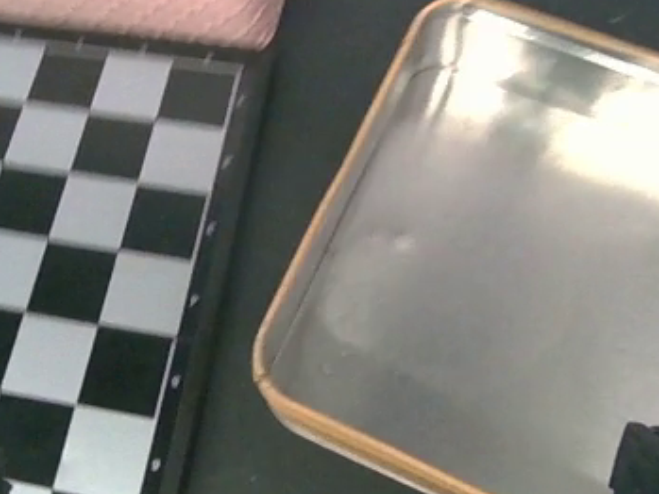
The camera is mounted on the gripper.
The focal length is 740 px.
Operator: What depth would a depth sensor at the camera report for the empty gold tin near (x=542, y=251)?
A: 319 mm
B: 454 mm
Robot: A
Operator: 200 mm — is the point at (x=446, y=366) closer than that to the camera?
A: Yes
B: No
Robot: B
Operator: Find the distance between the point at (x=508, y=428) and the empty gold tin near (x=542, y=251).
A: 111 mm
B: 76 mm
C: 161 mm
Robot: B
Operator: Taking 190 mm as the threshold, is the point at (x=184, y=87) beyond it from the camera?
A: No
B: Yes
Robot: B
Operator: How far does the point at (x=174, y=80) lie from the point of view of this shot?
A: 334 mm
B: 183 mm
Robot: A
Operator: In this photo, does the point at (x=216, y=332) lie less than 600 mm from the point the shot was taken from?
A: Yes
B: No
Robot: A
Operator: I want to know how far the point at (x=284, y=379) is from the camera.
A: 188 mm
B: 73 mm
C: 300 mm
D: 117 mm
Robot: C
